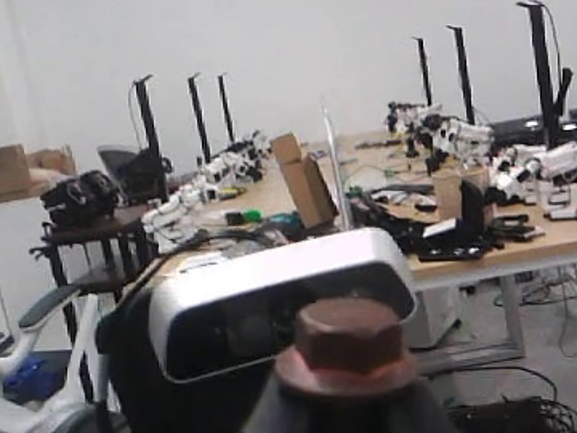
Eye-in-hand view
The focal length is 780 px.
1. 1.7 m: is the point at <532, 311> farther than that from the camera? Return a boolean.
true
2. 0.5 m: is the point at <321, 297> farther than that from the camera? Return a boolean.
false
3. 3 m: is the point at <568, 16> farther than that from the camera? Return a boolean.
true
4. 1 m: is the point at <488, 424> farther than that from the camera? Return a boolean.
true
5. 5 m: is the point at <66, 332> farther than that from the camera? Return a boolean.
false
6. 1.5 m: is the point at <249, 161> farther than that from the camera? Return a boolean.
true
